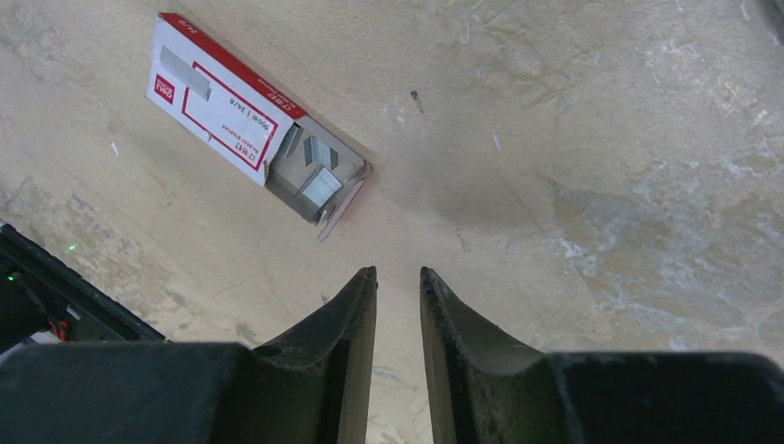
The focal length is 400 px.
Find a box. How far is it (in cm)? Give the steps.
Pixel: (205, 87)
Edge pixels: (153, 44), (347, 204)
Size in the image = √((347 − 153)² + (204 − 44)²) = 251 px
Real size ≈ 10.3 cm
Distance = focal length × real size ÷ size in the image = 400 × 10.3 ÷ 251 = 16.4 cm
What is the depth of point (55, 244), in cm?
29.6
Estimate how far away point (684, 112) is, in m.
0.122
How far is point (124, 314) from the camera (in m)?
0.304
